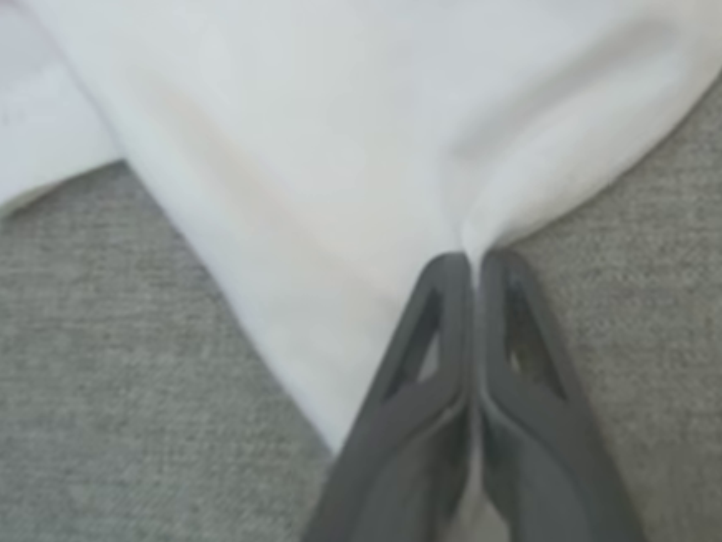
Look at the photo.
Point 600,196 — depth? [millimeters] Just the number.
109
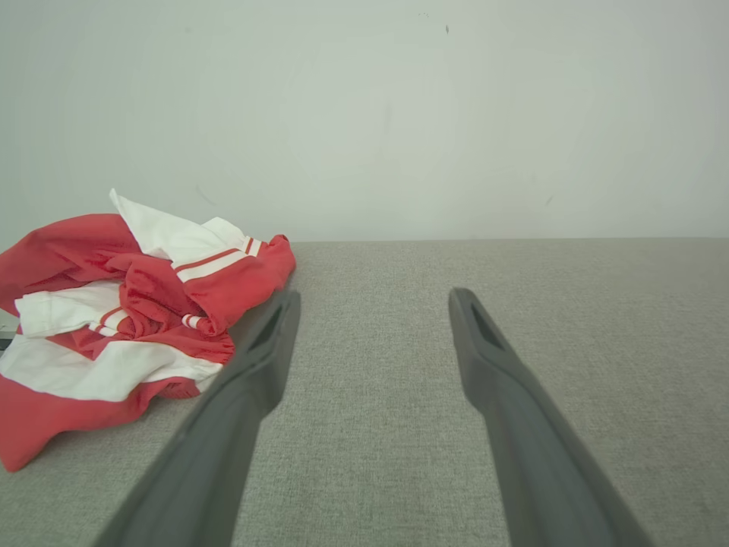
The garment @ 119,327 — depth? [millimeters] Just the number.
268
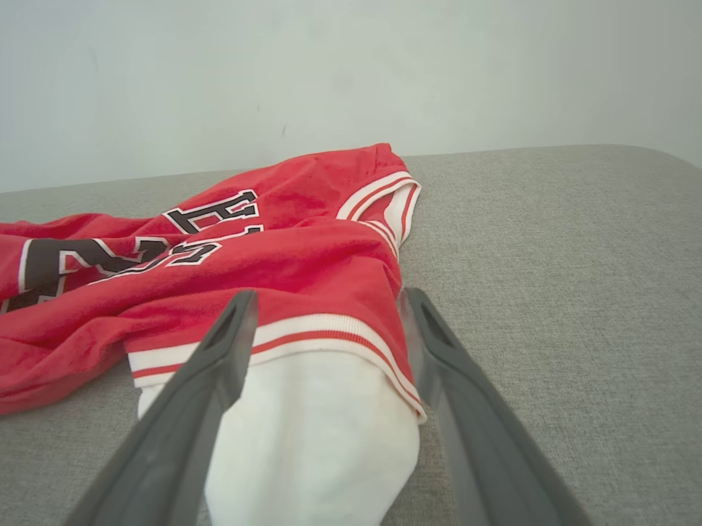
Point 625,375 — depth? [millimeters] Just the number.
163
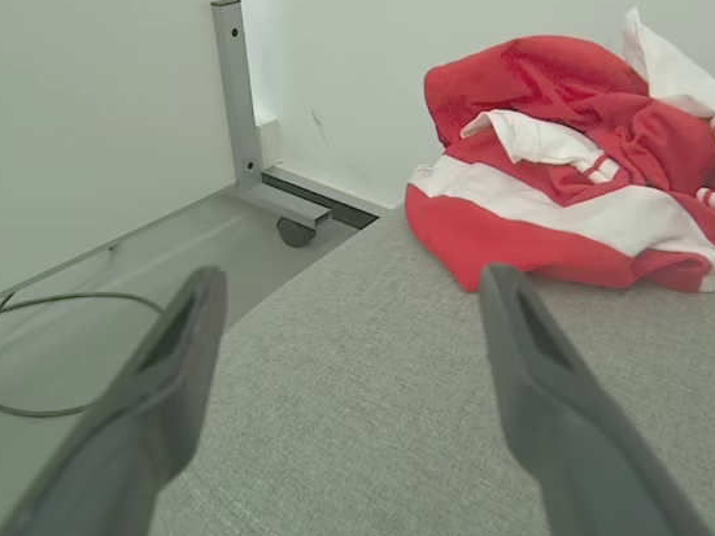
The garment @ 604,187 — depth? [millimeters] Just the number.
358
